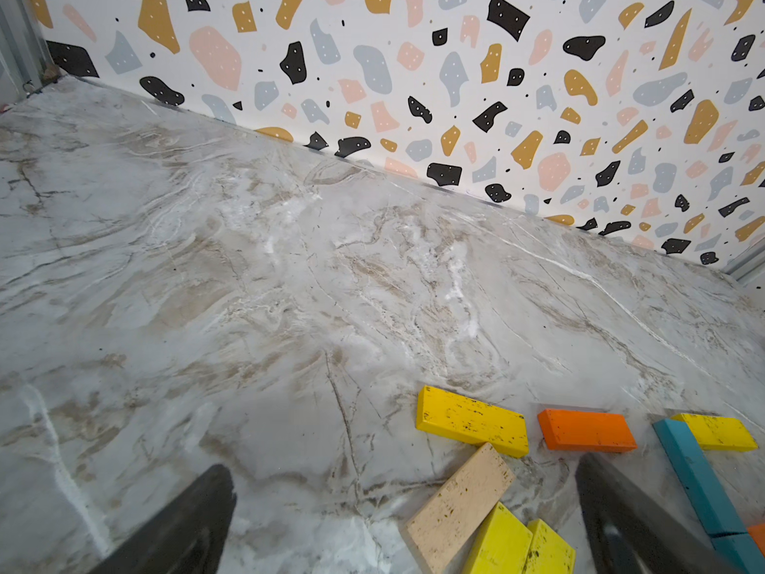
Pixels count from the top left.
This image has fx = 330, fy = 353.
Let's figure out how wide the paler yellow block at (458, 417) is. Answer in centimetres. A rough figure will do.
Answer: 3 centimetres
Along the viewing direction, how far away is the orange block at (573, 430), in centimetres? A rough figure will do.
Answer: 28 centimetres
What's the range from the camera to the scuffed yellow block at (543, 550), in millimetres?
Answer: 219 millimetres
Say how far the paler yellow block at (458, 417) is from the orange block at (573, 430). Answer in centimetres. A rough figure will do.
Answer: 11 centimetres
